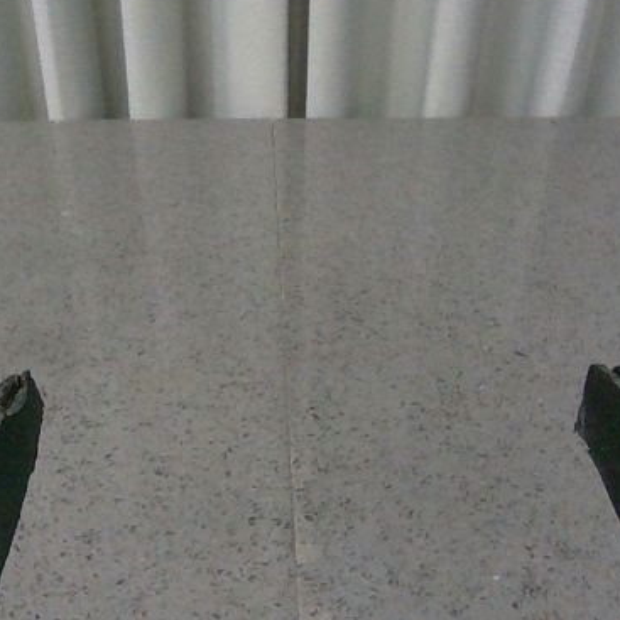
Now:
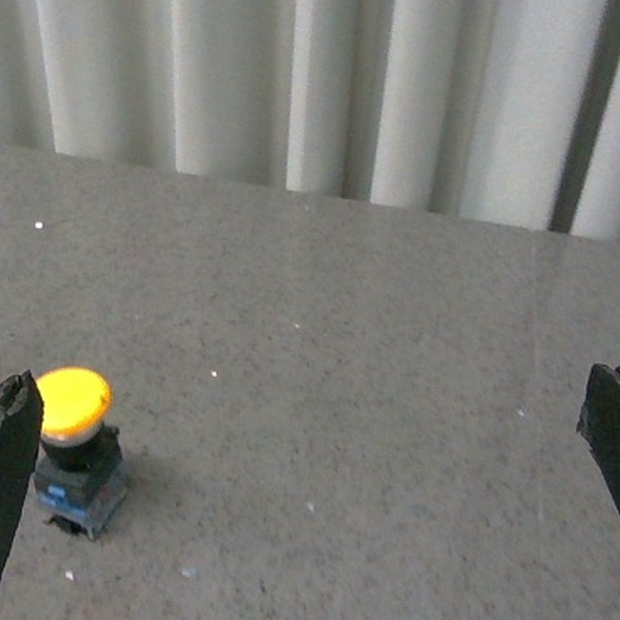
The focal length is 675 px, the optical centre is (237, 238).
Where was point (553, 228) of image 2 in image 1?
[291, 115]
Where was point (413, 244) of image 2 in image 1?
[169, 142]
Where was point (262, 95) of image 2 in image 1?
[9, 33]
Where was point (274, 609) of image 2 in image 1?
[55, 404]
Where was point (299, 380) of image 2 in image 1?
[69, 250]
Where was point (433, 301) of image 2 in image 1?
[188, 177]
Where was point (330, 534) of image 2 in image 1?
[103, 345]
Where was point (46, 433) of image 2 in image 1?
out of view
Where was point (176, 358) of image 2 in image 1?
out of view
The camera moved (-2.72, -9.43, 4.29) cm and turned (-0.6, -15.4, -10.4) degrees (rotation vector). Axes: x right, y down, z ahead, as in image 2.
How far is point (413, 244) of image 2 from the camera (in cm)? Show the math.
In image 1: (169, 142)
Lens distortion: small
With the camera's turn undone = (169, 142) rotated by (0.6, 15.4, 10.4) degrees = (370, 139)
Disparity in y = 139 - 244 = -105 px
Pixels from centre = 139 - 238 = -99 px
Depth = (focal length * move down - pixels from centre * move ahead) / disparity = (675 * (-9.43) - (-99) * 4.29) / (-105) = (-6365.25 - (-424.71)) / (-105) = -5940.54 / (-105) = 56.6 cm
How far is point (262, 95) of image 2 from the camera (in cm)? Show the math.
In image 1: (9, 33)
Lens distortion: small
With the camera's turn undone = (9, 33) rotated by (0.6, 15.4, 10.4) degrees = (236, 14)
Disparity in y = 14 - 95 = -81 px
Pixels from centre = 14 - 238 = -224 px
Depth = (focal length * move down - pixels from centre * move ahead) / disparity = (675 * (-9.43) - (-224) * 4.29) / (-81) = (-6365.25 - (-960.96)) / (-81) = -5404.29 / (-81) = 66.7 cm
